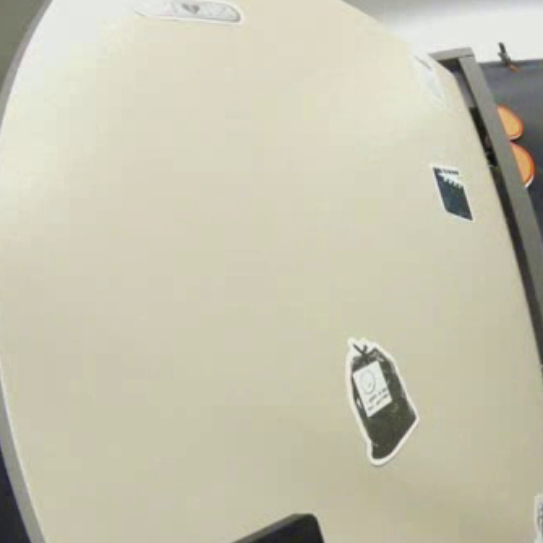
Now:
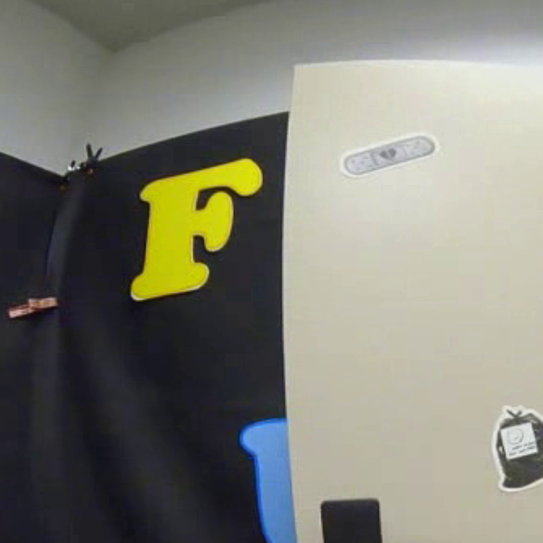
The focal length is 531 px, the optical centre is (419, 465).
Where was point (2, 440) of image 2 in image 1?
out of view
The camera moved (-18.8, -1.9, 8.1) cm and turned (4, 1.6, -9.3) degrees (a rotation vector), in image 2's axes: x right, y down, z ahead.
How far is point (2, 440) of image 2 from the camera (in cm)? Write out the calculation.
In image 1: out of view, so can't triangulate
Estimated depth ≈ 75.5 cm
